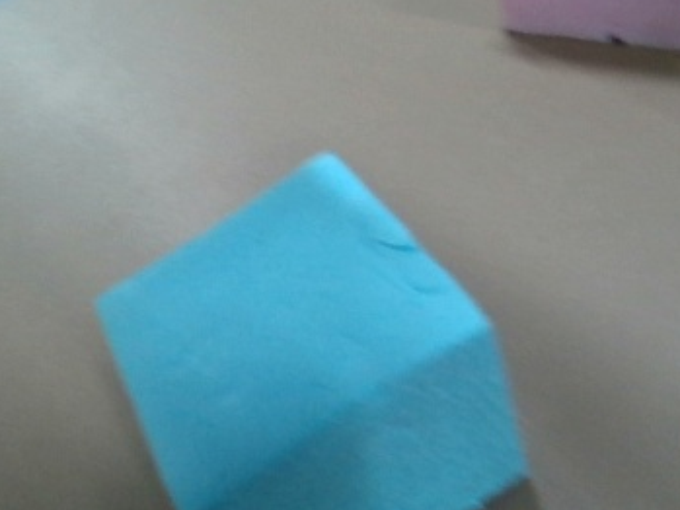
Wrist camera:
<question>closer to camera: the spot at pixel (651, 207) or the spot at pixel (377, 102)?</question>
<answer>The spot at pixel (651, 207).</answer>
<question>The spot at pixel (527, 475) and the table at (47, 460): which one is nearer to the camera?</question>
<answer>The spot at pixel (527, 475).</answer>
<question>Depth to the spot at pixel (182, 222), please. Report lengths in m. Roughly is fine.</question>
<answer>0.26 metres.</answer>
